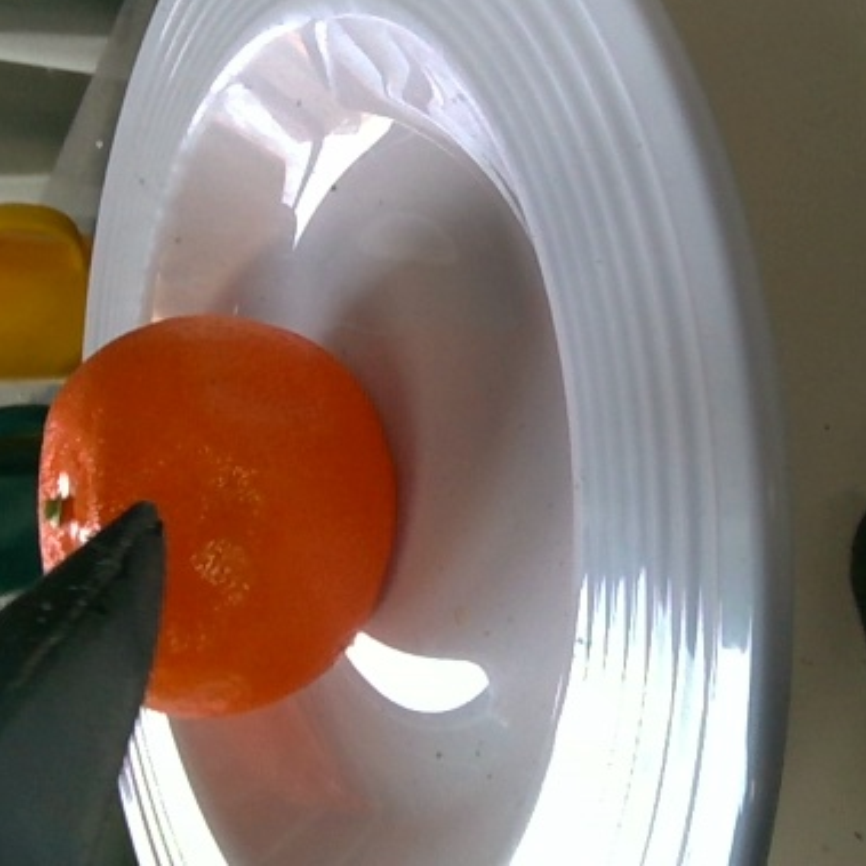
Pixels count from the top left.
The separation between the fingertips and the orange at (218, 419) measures 6.4 cm.
